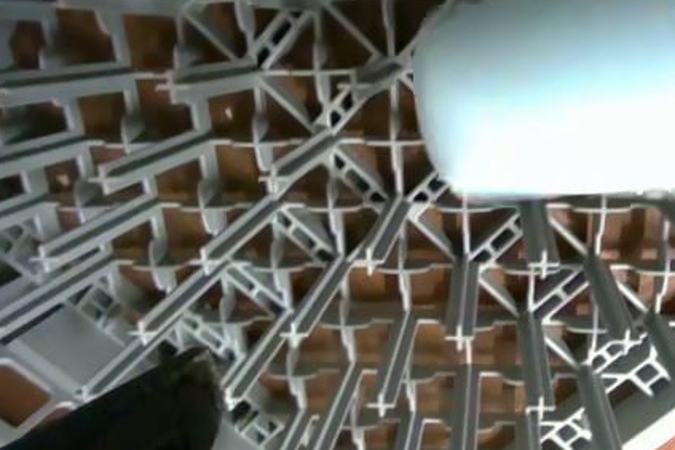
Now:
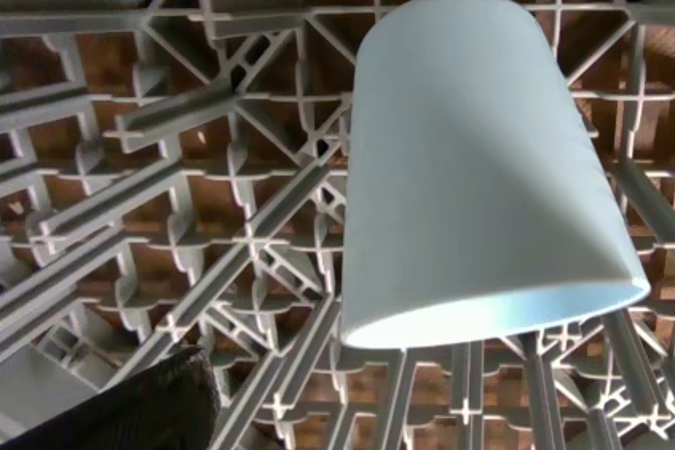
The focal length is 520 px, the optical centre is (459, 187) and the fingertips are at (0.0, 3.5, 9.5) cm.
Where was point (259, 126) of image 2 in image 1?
[280, 100]
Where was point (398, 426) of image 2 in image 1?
[398, 374]
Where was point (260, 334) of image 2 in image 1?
[277, 292]
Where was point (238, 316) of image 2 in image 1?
[257, 276]
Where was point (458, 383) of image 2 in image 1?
[454, 318]
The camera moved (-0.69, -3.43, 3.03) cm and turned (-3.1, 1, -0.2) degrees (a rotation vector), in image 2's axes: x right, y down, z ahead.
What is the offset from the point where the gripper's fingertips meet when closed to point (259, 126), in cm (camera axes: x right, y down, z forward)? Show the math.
Match in image 1: (280, 100)
Lens distortion: small
Corrected for the turn = (280, 100) rotated by (3.1, -1, 0.2) degrees = (268, 69)
Parallax in y = 69 − 126 = -57 px
Pixels from centre = 69 − 187 = -118 px
Depth = (focal length × move down − pixels from centre × move ahead) ÷ parallax = (520 × (-3.43) − (-118) × 3.03) ÷ (-57) = (-1783.6 − (-357.54)) ÷ (-57) = -1426.06 ÷ (-57) = 25.0 cm
Right of the camera = (x − centre x) × depth ÷ focal length = (259 − 459) × 25.0 ÷ 520 = -9.6 cm
Down from the camera = (y − centre y) × depth ÷ focal length = (126 − 187) × 25.0 ÷ 520 = -2.9 cm
Offset = (right, down, depth) − fingertips = (-9.6, -2.9, 25.0) − (0.0, 3.5, 9.5) = (-9.6, -6.4, 15.5) cm
Is that point where the fingertips would close? no
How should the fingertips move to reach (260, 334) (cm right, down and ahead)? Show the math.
Match in image 1: (277, 292)
Lens distortion: small
Corrected for the turn = (277, 292) rotated by (3.1, -1, 0.2) degrees = (268, 263)
Parallax in y = 263 − 334 = -71 px
Pixels from centre = 263 − 187 = 76 px
Depth = (focal length × move down − pixels from centre × move ahead) ÷ parallax = (520 × (-3.43) − 76 × 3.03) ÷ (-71) = (-1783.6 − 230.28) ÷ (-71) = -2013.88 ÷ (-71) = 28.4 cm
Right of the camera = (x − centre x) × depth ÷ focal length = (260 − 459) × 28.4 ÷ 520 = -10.9 cm
Down from the camera = (y − centre y) × depth ÷ focal length = (334 − 187) × 28.4 ÷ 520 = 8.0 cm
Offset = (right, down, depth) − fingertips = (-10.9, 8.0, 28.4) − (0.0, 3.5, 9.5) = (-10.9, 4.5, 18.9) cm
Is that point where the fingertips would close? no
